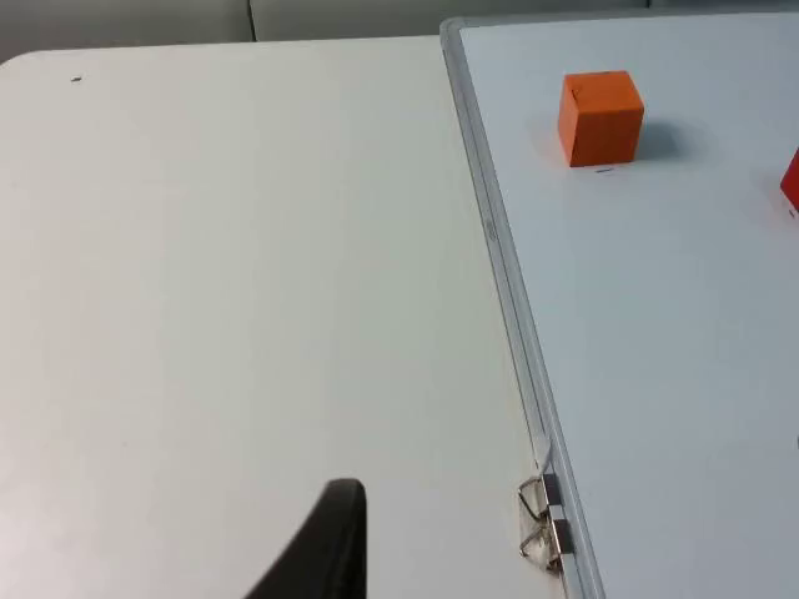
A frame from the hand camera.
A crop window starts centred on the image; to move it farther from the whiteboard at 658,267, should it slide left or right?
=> left
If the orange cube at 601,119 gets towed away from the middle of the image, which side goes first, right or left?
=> right
